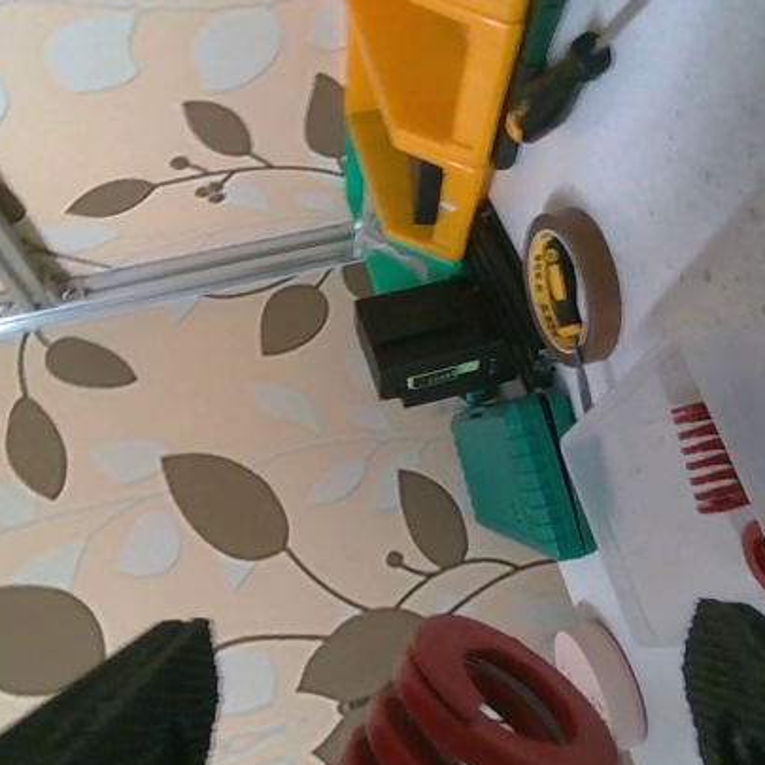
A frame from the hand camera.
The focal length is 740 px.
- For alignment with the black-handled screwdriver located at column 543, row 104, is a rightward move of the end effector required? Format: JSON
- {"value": true}
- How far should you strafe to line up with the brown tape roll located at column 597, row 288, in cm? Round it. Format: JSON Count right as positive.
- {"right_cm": 9}
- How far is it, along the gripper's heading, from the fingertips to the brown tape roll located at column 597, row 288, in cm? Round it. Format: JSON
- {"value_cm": 34}
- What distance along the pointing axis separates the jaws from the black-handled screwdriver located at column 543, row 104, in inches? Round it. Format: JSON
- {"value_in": 14}
